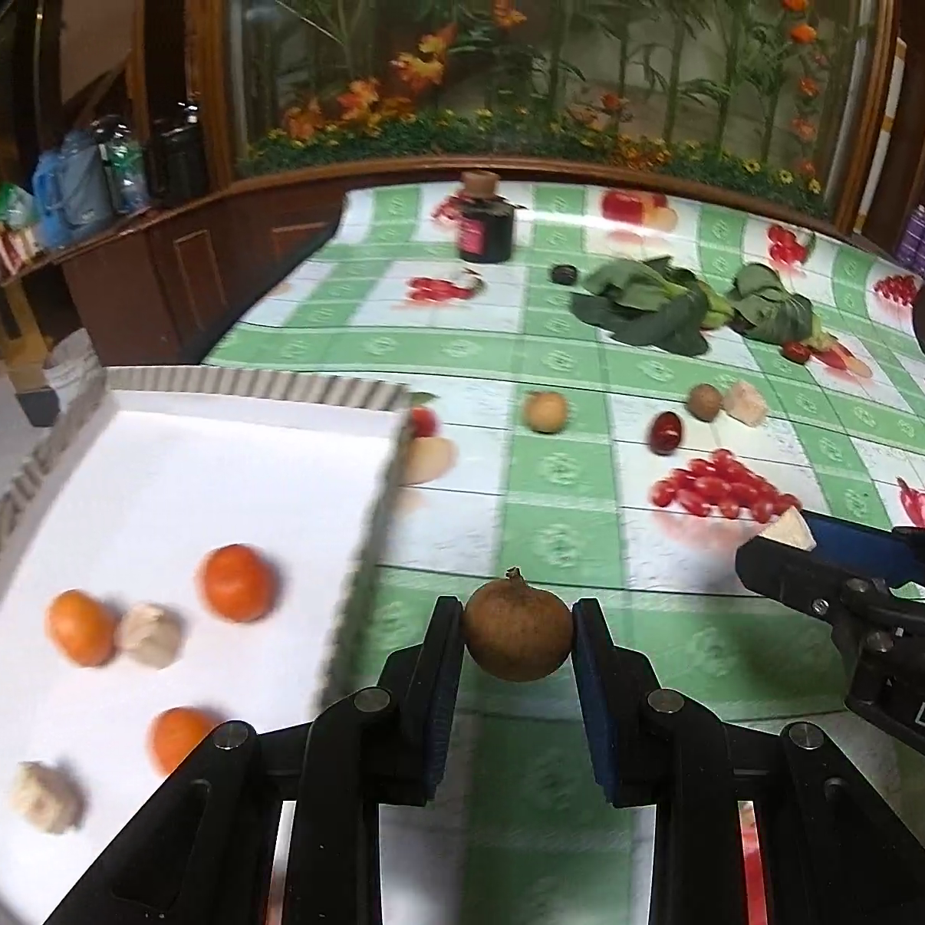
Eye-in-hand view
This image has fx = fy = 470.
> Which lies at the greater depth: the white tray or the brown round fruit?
the white tray
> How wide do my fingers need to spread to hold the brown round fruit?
1.1 inches
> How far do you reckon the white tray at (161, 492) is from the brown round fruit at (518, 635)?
8.7 inches
